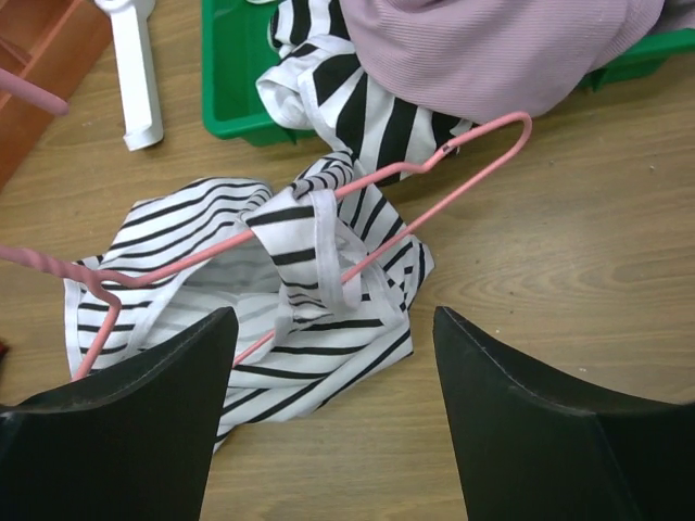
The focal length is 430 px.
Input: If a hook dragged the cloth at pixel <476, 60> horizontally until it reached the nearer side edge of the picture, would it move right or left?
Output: right
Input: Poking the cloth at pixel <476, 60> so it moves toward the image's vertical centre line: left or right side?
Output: right
